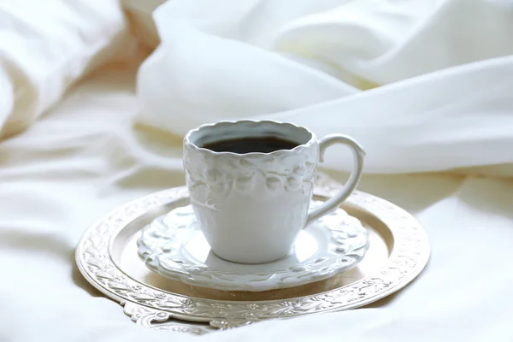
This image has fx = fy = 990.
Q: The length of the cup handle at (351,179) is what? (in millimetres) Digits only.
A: 64
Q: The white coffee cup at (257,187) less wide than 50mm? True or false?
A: False.
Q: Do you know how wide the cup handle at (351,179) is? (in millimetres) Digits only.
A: 28
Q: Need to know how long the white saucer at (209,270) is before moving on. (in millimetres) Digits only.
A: 146
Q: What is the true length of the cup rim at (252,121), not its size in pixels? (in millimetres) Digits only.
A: 83
